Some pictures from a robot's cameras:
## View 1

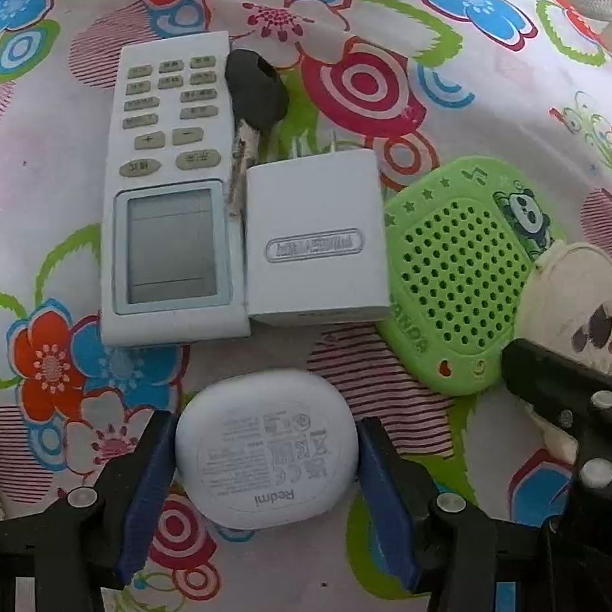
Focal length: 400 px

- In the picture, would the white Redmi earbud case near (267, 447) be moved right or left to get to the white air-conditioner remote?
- Left
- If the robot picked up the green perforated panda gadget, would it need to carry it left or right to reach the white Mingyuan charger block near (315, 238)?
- Left
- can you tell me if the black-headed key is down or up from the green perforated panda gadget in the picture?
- Up
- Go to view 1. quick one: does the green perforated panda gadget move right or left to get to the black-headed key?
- Left
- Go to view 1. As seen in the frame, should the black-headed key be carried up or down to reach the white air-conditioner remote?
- Down
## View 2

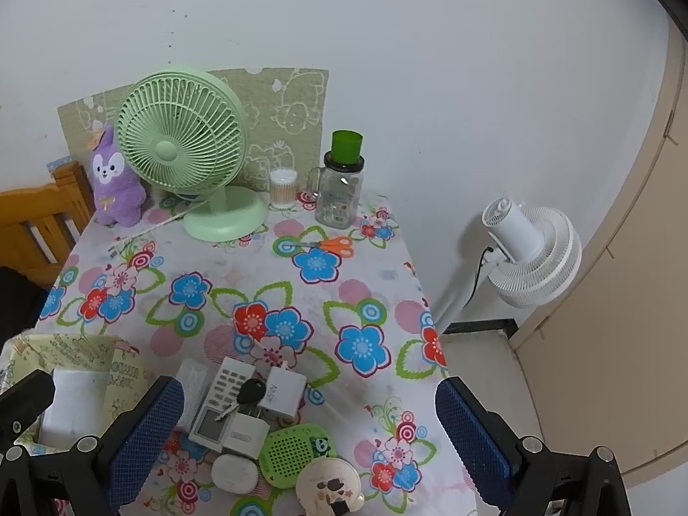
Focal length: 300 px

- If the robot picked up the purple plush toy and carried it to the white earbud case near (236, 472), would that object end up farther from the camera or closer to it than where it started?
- Closer
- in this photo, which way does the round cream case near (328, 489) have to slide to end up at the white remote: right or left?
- Left
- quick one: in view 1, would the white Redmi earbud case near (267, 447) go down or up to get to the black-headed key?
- Up
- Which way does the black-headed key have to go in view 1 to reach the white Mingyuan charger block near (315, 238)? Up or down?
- Down
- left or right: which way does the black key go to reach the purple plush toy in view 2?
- Left
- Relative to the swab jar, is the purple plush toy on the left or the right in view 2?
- Left
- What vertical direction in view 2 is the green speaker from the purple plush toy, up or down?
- Down
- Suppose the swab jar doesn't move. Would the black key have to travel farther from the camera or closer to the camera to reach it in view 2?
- Farther
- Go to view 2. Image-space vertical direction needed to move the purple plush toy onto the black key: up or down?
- Down
